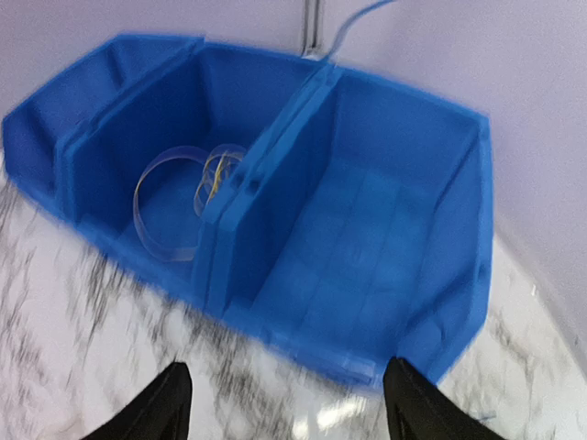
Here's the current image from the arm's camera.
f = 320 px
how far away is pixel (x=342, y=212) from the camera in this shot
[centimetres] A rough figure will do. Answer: The depth is 31 centimetres.
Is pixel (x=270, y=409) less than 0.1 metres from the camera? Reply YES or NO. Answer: NO
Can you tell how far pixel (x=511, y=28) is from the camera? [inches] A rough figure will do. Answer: Around 8 inches.
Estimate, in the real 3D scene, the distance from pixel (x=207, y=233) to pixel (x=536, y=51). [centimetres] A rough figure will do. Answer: I get 32 centimetres.
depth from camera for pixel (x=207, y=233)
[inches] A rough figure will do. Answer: 7 inches, roughly.
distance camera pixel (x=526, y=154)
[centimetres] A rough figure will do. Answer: It's 25 centimetres away.
